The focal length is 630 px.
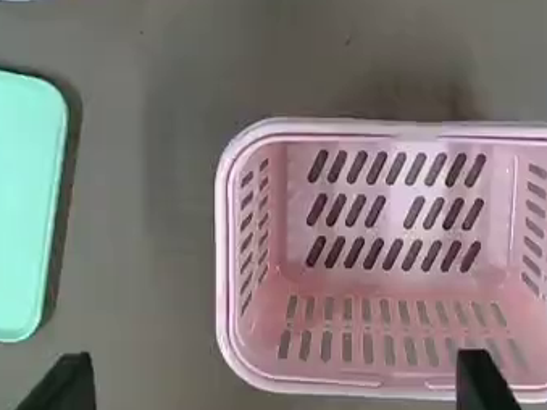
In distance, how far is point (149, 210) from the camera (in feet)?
2.01

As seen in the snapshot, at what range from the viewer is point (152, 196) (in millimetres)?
610

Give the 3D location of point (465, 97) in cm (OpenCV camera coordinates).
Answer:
(17.4, -9.7, 55.1)

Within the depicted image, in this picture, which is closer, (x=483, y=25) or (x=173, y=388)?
(x=483, y=25)

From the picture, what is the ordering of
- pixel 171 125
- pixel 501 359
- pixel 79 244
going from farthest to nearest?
pixel 79 244
pixel 171 125
pixel 501 359

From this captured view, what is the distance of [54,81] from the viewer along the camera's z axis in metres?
0.59

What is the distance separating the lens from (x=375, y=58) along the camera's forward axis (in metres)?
0.55

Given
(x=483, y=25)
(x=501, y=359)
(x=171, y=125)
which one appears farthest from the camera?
(x=171, y=125)

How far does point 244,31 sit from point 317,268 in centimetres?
23.4

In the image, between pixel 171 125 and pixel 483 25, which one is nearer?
pixel 483 25

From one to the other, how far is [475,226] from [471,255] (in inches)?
1.11

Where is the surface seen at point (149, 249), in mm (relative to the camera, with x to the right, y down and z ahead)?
(-119, 42, 623)

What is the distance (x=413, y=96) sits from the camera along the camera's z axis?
1.825ft

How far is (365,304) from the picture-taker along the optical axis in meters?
0.58

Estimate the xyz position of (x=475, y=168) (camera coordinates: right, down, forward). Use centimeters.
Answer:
(18.6, -3.3, 56.6)

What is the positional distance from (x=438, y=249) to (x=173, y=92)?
11.36 inches

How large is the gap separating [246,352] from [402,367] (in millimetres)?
119

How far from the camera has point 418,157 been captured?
1.869 ft

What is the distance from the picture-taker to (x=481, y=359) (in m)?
0.13

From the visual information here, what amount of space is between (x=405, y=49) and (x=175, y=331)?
0.35 metres

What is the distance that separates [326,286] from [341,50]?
0.22m

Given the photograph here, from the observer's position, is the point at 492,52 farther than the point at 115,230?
No

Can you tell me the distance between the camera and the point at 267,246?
58.1cm
